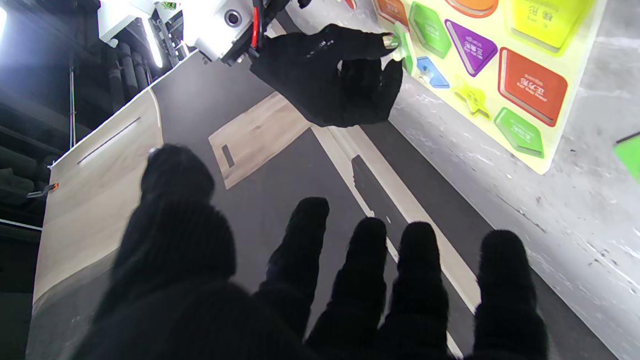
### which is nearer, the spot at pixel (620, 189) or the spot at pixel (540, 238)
the spot at pixel (620, 189)

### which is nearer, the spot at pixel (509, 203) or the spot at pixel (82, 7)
the spot at pixel (509, 203)

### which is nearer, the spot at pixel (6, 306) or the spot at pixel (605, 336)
the spot at pixel (605, 336)

